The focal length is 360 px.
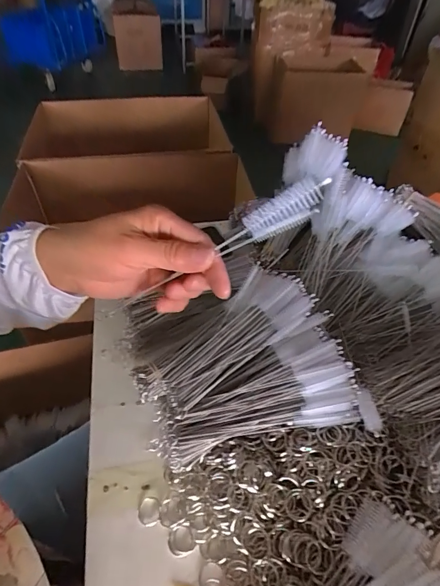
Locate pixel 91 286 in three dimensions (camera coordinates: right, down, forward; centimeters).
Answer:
(-9.6, -0.5, 26.8)

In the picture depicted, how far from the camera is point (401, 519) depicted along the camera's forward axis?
0.982 feet

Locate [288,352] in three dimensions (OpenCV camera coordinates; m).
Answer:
(0.078, 0.068, 0.412)

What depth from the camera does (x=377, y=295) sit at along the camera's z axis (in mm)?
506

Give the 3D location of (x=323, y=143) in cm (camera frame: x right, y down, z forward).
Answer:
(14.6, -21.2, 51.0)

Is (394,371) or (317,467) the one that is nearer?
(317,467)

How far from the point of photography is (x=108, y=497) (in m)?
0.373

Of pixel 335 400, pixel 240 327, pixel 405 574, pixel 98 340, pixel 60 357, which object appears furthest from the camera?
pixel 60 357

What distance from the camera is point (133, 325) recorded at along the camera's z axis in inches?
19.15

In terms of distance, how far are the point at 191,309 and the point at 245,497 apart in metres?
0.254

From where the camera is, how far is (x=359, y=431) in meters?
0.377

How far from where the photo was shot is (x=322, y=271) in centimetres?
53.3

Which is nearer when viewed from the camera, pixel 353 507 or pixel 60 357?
pixel 353 507

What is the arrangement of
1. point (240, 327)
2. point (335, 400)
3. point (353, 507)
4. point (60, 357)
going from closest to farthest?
1. point (353, 507)
2. point (335, 400)
3. point (240, 327)
4. point (60, 357)

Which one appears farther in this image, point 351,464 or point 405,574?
point 351,464

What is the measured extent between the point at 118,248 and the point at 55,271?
0.191 ft

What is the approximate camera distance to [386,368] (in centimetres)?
40.8

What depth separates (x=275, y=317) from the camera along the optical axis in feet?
1.384

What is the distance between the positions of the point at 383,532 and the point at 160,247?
295 millimetres

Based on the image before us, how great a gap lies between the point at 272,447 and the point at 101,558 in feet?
0.633

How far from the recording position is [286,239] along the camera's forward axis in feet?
1.846

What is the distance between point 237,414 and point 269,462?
0.189ft

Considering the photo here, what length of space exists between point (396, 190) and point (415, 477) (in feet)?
1.357
